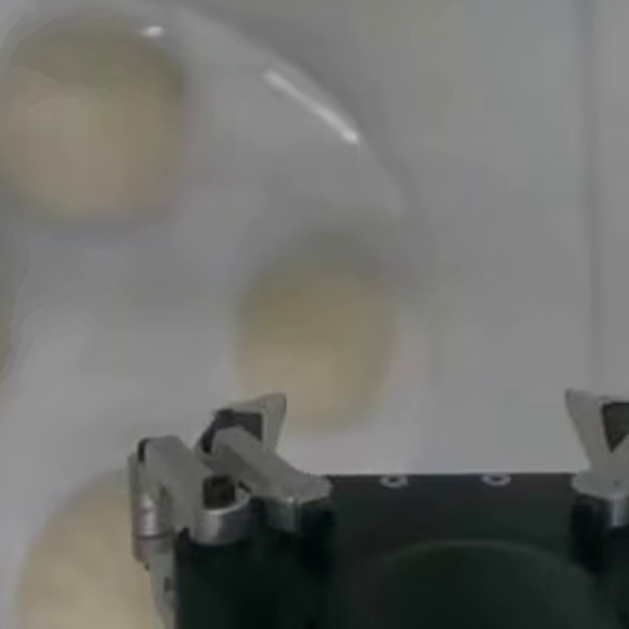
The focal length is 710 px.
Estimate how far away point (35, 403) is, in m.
0.315
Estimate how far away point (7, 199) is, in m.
0.315
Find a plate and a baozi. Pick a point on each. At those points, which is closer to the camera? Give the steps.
Plate: pixel (326, 160), depth ≈ 41.6 cm
Baozi: pixel (89, 117), depth ≈ 33.5 cm
Depths: 33.5 < 41.6
Answer: baozi
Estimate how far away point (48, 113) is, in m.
0.325
